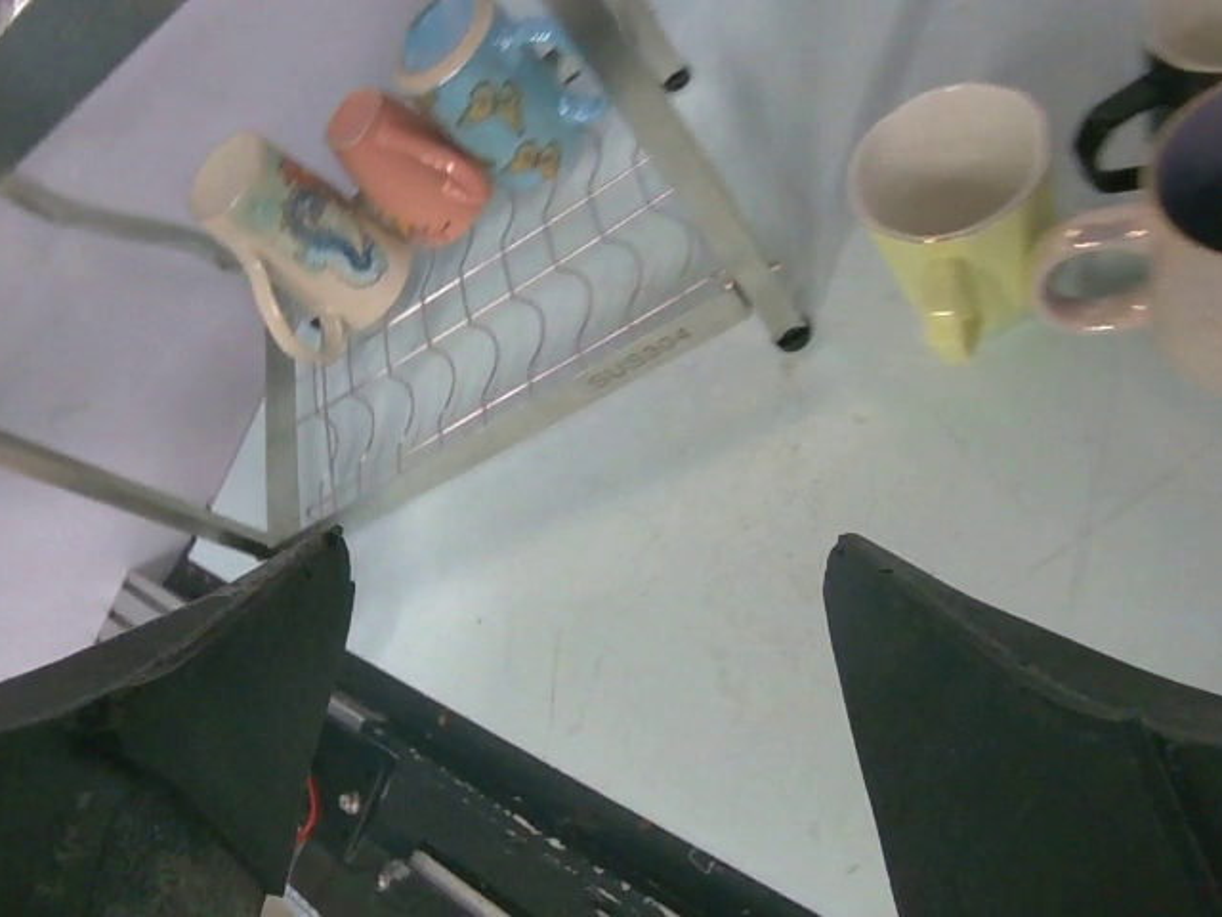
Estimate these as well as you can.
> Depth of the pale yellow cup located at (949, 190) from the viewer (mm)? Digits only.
395
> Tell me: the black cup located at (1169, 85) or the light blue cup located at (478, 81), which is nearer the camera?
black cup
